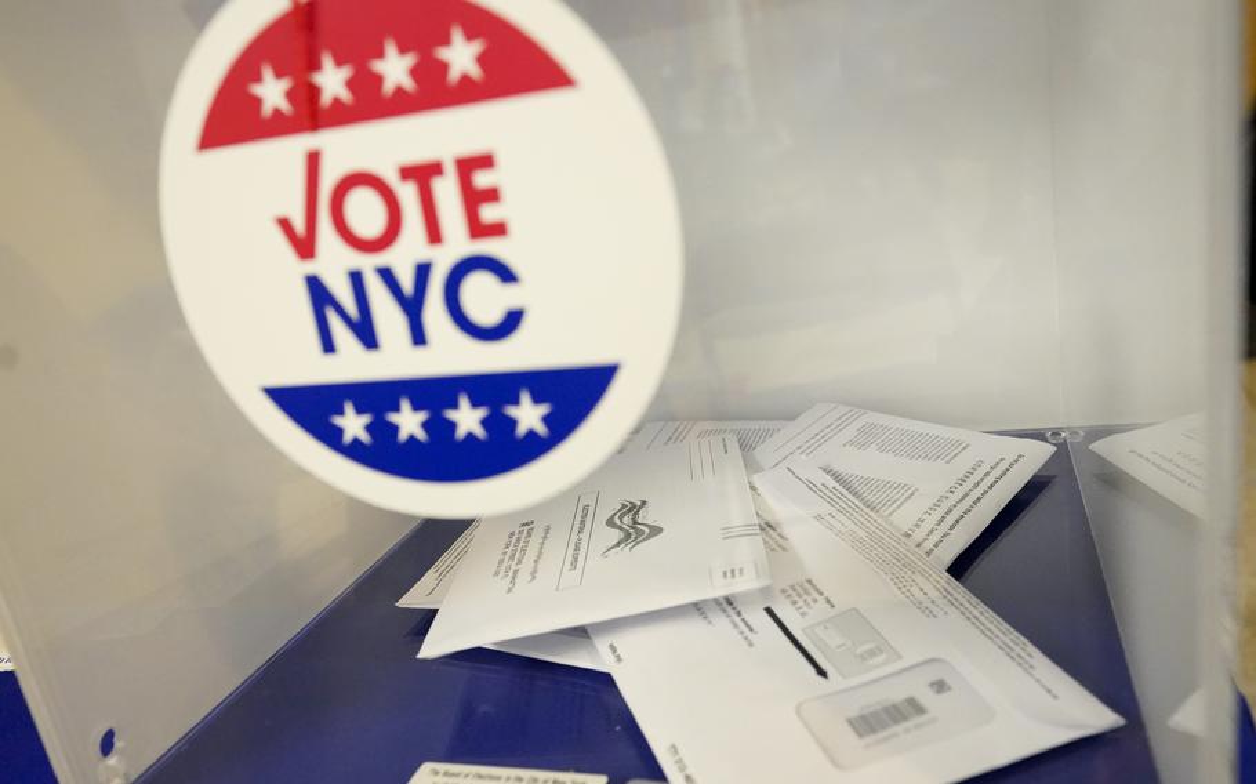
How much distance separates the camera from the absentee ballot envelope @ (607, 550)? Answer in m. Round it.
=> 0.76m
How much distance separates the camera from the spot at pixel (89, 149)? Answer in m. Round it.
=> 0.70m
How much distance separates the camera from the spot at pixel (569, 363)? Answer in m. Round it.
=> 0.57m
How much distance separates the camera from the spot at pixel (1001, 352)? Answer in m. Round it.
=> 0.92m
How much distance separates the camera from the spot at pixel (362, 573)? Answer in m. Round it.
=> 0.85m
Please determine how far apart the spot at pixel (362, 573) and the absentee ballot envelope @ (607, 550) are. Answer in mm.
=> 198mm
